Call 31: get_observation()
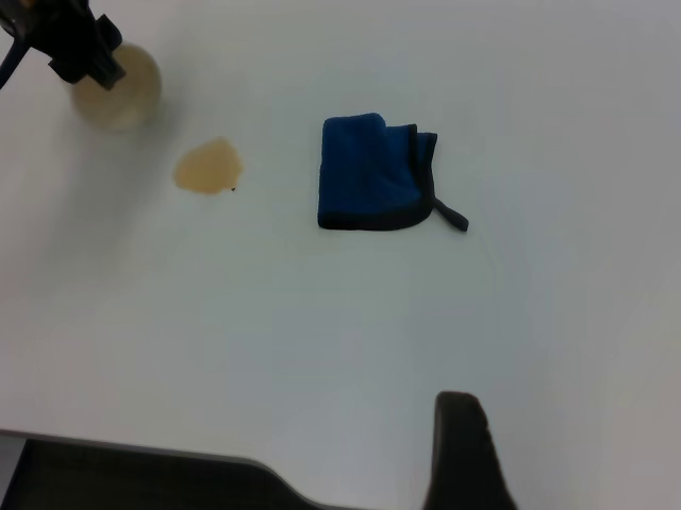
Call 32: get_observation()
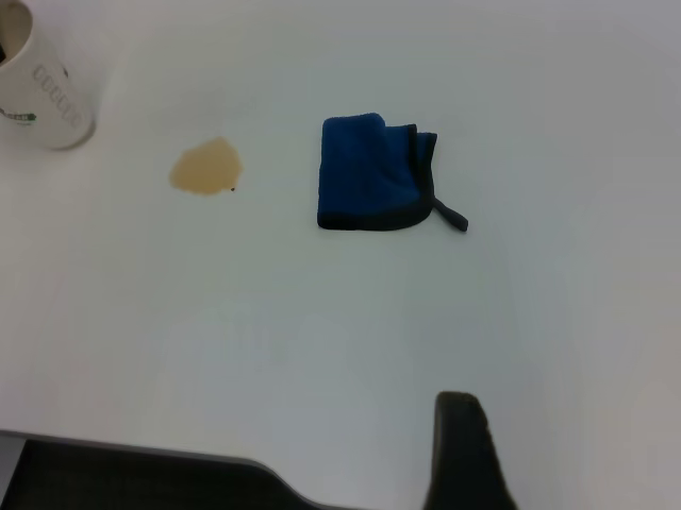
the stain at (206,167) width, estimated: 2.6 inches.
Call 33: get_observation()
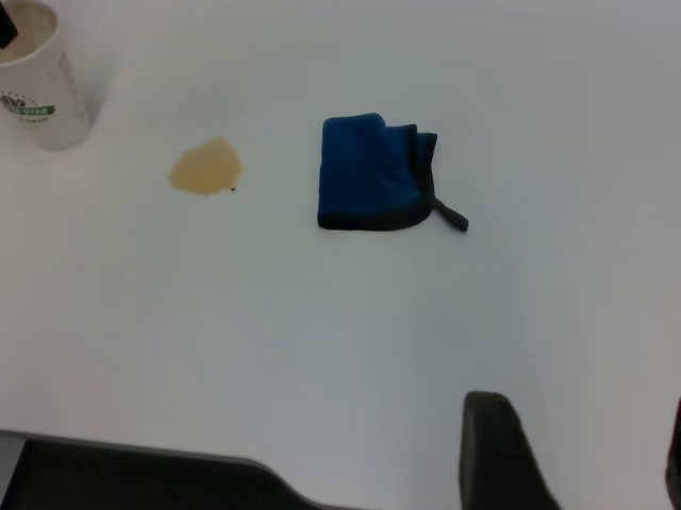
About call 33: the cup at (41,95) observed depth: 22.2 inches.
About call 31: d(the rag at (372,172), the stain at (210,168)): 6.0 inches.
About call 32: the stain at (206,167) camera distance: 24.2 inches.
